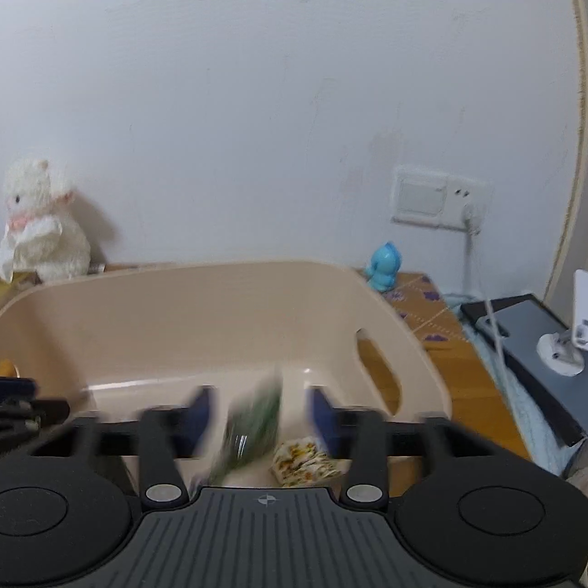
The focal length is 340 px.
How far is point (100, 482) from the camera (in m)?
0.056
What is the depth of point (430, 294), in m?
0.461
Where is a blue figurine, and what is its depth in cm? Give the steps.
Position in the image: (386, 260)
Edge pixels: (370, 259), (396, 272)
Size in the image = sqrt((396 - 370)**2 + (272 - 259)**2) = 29 px
True size ~ 4.0 cm
Distance from the camera = focal length * true size / size in the image = 340 * 4.0 / 29 = 46.9 cm
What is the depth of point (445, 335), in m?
0.373
